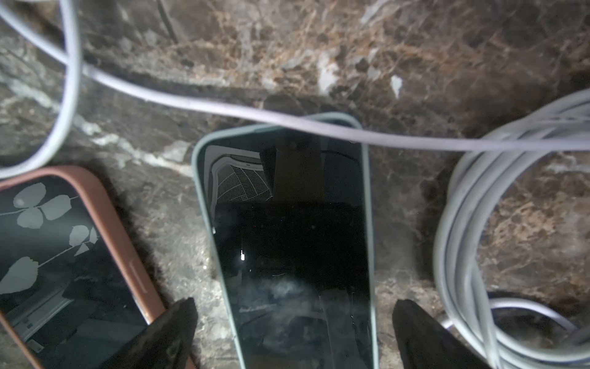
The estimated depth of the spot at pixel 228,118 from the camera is 0.093 m.
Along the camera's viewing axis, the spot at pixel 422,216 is 0.102 m out.
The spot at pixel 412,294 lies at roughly 0.112 m from the camera.
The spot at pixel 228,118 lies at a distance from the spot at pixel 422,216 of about 0.103 m.
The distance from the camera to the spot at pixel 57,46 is 0.087 m.
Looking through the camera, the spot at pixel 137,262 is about 0.105 m away.
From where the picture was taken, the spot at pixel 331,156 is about 0.092 m away.
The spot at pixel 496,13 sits 0.082 m from the camera.
